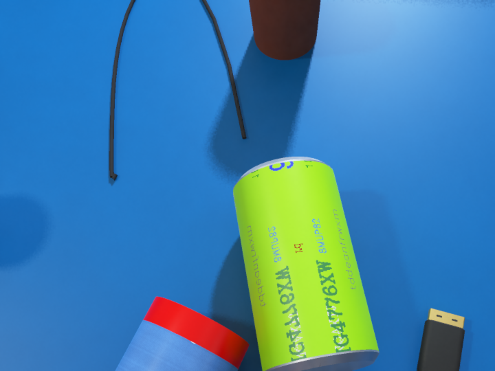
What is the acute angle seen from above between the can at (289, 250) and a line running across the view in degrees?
81°
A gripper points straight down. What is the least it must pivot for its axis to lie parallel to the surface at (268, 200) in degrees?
68°
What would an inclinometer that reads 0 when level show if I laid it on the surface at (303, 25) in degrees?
88°
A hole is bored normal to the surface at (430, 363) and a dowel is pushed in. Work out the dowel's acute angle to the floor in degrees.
90°
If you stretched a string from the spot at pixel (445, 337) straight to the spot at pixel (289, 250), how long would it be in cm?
11 centimetres
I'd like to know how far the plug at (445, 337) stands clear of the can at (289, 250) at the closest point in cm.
3 centimetres
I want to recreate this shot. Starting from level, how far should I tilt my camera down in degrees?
65°
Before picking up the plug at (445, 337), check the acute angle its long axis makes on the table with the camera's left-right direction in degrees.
73°
